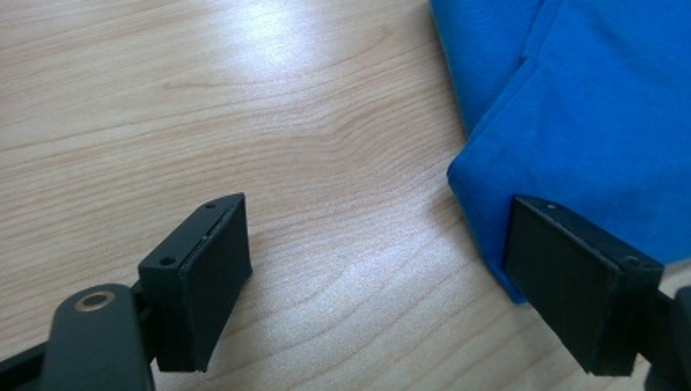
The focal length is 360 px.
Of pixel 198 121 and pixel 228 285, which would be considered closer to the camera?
pixel 228 285

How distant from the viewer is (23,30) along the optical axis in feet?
0.50

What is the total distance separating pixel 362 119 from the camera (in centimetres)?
13.2

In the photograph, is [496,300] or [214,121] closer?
[496,300]

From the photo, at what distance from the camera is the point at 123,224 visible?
108 mm

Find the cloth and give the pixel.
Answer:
(587, 105)

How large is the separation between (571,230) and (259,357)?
0.08 meters

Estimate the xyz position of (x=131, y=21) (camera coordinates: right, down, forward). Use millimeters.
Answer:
(-96, -78, 157)

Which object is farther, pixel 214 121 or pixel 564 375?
pixel 214 121

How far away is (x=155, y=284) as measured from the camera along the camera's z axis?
2.37 inches

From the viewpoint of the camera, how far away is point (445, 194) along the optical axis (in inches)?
4.60

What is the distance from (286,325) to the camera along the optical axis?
0.312 ft

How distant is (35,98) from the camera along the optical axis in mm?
133

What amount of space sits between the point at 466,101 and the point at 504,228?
0.172 ft

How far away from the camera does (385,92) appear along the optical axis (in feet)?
0.46

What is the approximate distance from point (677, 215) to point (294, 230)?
11.2 cm

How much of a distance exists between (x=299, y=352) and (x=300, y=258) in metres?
0.03

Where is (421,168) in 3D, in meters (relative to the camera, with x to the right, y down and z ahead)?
(0.026, -0.009, 0.122)
